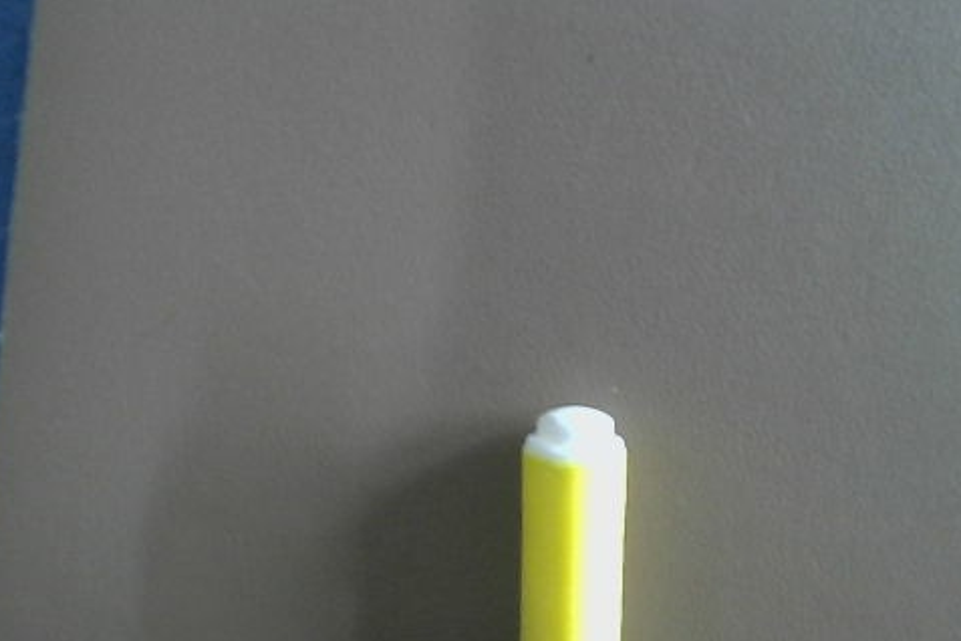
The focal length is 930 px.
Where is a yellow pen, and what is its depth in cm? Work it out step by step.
Location: (571, 609)
Opposite edges: (520, 597), (621, 598)
Apparent span = sqrt((621 - 520)^2 + (598 - 597)^2) = 101 px
Physical span ≈ 1.6 cm
Distance = focal length * physical span / apparent span = 930 * 1.6 / 101 = 14.7 cm
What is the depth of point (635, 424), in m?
0.154
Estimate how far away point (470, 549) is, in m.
0.156
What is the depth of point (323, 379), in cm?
15.5
